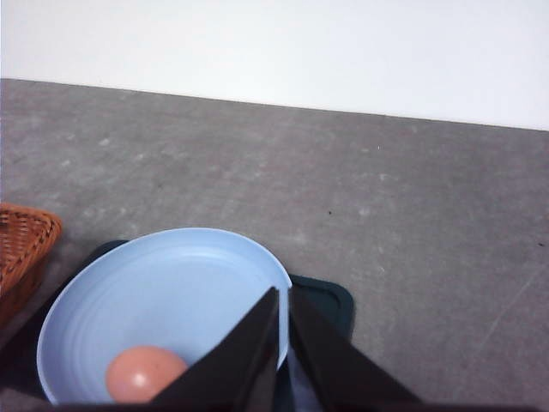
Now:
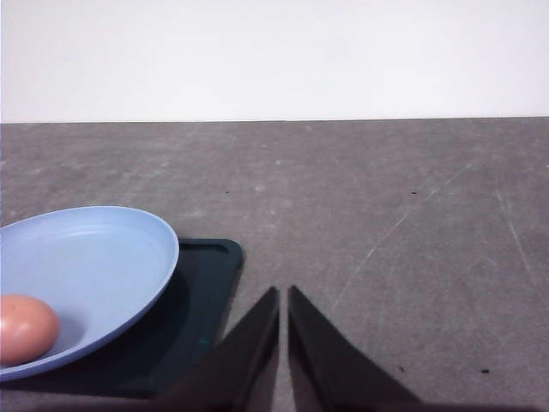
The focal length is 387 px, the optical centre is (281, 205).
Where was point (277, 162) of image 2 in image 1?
[381, 176]
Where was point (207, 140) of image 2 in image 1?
[304, 135]
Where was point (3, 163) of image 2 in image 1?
[107, 142]
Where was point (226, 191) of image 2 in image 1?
[329, 212]
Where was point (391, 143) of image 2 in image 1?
[512, 164]
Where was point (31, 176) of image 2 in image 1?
[135, 163]
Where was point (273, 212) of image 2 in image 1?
[381, 249]
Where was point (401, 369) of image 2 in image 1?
out of view
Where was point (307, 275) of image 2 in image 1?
[424, 345]
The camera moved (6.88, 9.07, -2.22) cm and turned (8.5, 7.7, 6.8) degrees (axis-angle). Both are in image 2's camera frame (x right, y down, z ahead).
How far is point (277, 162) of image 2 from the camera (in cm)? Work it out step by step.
Match in image 1: (381, 176)
Lens distortion: small
With the camera's turn undone = (381, 176) rotated by (-8.5, -7.7, -6.8) degrees = (326, 225)
Parallax in y = 225 − 162 = 63 px
Pixels from centre = 225 − 205 = 20 px
Depth = (focal length × move down − pixels from centre × move ahead) / parallax = (387 × 9.07 − 20 × (-2.22)) / 63 = (3510.09 − (-44.4)) / 63 = 3554.49 / 63 = 56.4 cm
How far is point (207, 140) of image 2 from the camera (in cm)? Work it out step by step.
Match in image 1: (304, 135)
Lens distortion: small
With the camera's turn undone = (304, 135) rotated by (-8.5, -7.7, -6.8) degrees = (247, 194)
Parallax in y = 194 − 140 = 54 px
Pixels from centre = 194 − 205 = -11 px
Depth = (focal length × move down − pixels from centre × move ahead) / parallax = (387 × 9.07 − (-11) × (-2.22)) / 54 = (3510.09 − 24.42) / 54 = 3485.67 / 54 = 64.5 cm
